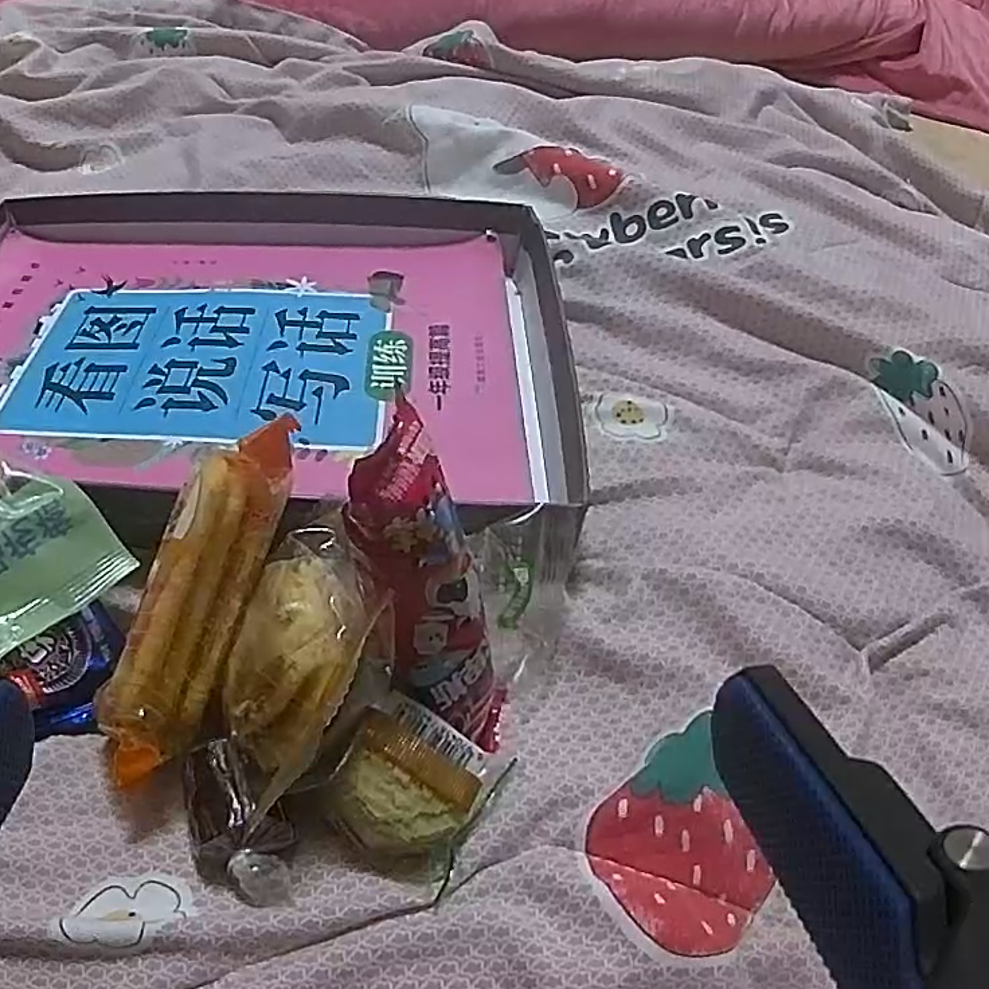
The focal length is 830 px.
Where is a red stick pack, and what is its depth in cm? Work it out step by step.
Pixel: (429, 561)
Endpoints: (371, 590), (472, 560)
Size in the image = √((472 - 371)² + (590 - 560)²) = 105 px
Physical size ≈ 2.5 cm
Distance from the camera = focal length · physical size / size in the image = 830 · 2.5 / 105 = 19.8 cm
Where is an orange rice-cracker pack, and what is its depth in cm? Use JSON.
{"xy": [200, 587], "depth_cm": 21.0}
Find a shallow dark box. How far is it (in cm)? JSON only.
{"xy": [556, 359], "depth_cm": 33.3}
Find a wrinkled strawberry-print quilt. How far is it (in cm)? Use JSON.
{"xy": [926, 520], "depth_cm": 26.5}
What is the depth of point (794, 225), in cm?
43.1
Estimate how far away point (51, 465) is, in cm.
31.0
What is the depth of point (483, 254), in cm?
42.6
